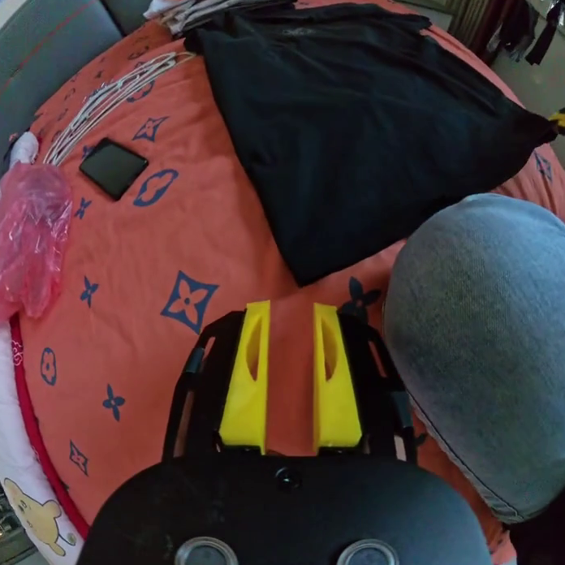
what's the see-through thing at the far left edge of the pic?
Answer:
It's a crumpled pink plastic bag.
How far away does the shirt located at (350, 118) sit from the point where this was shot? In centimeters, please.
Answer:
24.7 centimeters
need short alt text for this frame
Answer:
A gripper with yellow fingers points toward a black garment spread out on a patterned bed.
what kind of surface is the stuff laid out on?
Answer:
It's a bed covered with an orange-red sheet with a dark printed pattern.
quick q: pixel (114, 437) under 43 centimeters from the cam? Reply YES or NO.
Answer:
YES
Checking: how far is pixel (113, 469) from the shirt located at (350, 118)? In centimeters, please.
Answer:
58.9 centimeters
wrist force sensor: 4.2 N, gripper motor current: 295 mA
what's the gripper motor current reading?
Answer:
The gripper motor current is 295 mA.
